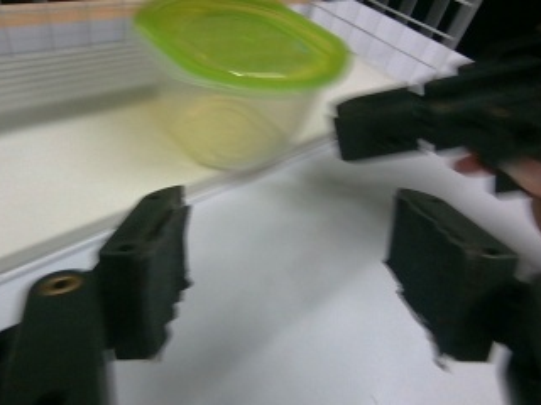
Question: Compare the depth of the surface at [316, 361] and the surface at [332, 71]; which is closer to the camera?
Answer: It looks like the surface at [316, 361] is nearer.

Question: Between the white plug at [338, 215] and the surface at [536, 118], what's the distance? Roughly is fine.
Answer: I can't find the white plug in this picture.

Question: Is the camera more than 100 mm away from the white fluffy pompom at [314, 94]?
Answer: I can't see the white fluffy pompom here.

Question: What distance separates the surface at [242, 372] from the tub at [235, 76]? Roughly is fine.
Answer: Just about 123 mm.

